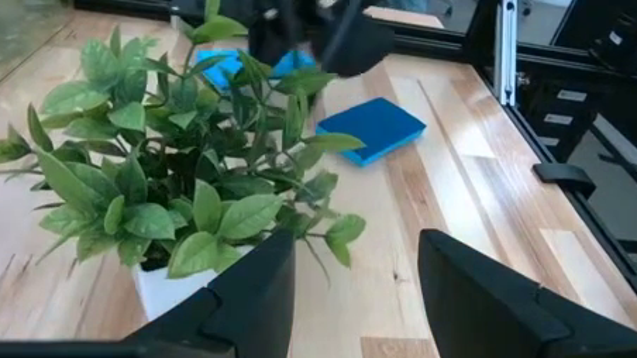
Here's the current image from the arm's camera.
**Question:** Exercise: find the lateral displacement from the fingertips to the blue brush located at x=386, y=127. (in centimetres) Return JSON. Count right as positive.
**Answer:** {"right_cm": 5.6}

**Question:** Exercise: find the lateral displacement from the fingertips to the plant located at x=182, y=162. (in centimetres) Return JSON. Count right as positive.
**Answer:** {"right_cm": -7.3}

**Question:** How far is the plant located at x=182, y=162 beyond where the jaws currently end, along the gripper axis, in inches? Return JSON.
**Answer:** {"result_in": 3.9}

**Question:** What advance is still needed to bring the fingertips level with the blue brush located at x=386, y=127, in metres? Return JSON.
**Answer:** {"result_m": 0.347}

